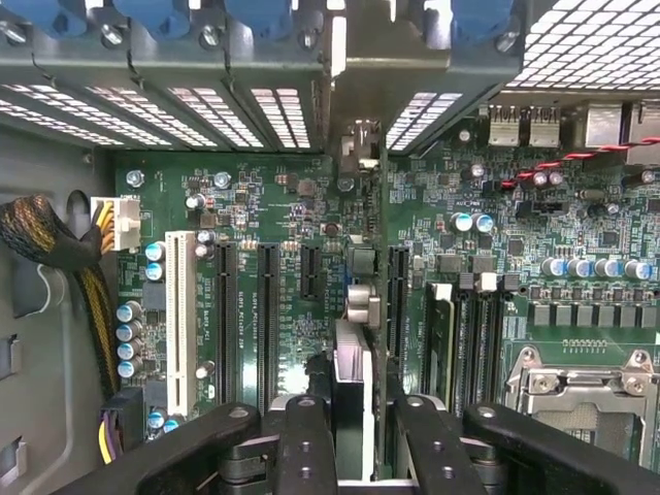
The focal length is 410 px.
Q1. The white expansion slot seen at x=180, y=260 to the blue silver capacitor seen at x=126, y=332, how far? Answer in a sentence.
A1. The straight-line distance between the white expansion slot seen at x=180, y=260 and the blue silver capacitor seen at x=126, y=332 is 4.6 centimetres.

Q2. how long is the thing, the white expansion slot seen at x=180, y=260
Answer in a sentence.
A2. In real life, the white expansion slot seen at x=180, y=260 is about 8.5 centimetres long.

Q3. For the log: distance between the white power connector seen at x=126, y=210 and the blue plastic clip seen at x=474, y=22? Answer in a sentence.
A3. A straight line from the white power connector seen at x=126, y=210 to the blue plastic clip seen at x=474, y=22 would be 15.7 centimetres long.

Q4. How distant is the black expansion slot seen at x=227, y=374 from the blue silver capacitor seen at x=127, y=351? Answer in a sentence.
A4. As the crow flies, the blue silver capacitor seen at x=127, y=351 to the black expansion slot seen at x=227, y=374 is 4.8 centimetres.

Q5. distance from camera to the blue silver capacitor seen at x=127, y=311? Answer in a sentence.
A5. Measured from the camera, the blue silver capacitor seen at x=127, y=311 is 19.0 centimetres away.

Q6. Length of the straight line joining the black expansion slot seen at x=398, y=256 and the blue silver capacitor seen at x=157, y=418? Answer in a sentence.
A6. The black expansion slot seen at x=398, y=256 and the blue silver capacitor seen at x=157, y=418 are 13.9 centimetres apart.

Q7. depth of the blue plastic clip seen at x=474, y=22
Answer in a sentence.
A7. Looking through the camera, the blue plastic clip seen at x=474, y=22 is about 7.5 centimetres away.

